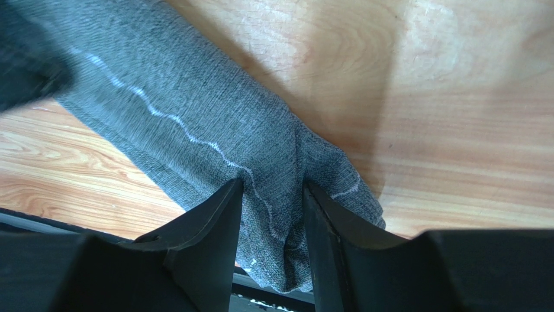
Operator: Sighting down the gripper, is the cloth located at (160,93) within 1 in of that line?
A: Yes B: No
Robot: B
Operator: How far forward along the approach axis does the cloth located at (160,93) sit relative to the gripper's fingertips? Answer in inches. Roughly is fine.
Robot: 1 in
